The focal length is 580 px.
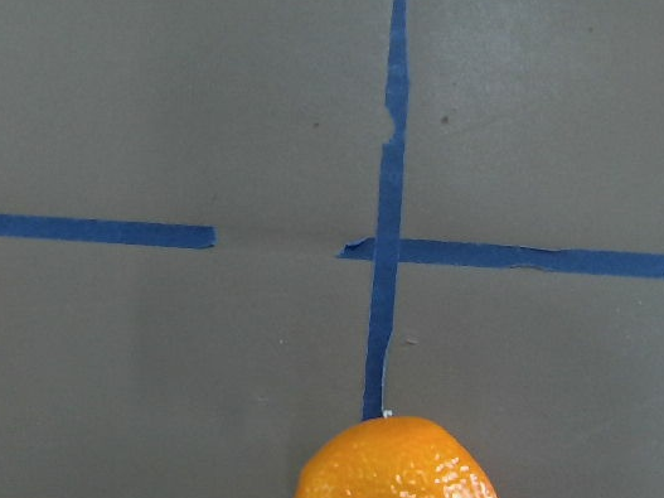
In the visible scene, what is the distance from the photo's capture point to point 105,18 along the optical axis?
27.1 centimetres

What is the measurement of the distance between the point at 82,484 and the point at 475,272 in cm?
18.2

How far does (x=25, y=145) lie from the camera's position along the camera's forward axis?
0.264 metres

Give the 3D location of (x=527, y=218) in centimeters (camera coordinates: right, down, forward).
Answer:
(8.1, -1.3, 23.9)

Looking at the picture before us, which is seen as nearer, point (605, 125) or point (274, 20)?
point (605, 125)

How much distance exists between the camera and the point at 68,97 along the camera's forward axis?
0.266 m

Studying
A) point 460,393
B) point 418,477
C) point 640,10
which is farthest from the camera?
point 640,10

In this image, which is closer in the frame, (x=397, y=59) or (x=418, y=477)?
(x=418, y=477)

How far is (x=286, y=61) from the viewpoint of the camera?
0.260m

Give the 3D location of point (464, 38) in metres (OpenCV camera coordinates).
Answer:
(0.058, -0.092, 0.255)

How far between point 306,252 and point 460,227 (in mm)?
65

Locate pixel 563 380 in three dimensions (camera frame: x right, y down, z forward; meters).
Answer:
(0.092, 0.052, 0.228)

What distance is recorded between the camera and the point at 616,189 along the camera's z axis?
23.8 cm

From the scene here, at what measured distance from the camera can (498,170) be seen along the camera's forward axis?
0.800ft

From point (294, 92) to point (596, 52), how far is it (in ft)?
0.431

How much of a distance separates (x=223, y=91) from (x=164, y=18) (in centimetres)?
4.5

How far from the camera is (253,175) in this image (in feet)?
0.829

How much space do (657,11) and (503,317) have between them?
149mm

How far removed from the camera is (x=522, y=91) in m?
0.249

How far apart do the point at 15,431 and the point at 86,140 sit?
0.417 ft

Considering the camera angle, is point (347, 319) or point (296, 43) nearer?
point (347, 319)

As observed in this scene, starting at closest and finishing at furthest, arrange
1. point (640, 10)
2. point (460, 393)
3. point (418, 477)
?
point (418, 477), point (460, 393), point (640, 10)

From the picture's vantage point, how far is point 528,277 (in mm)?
235
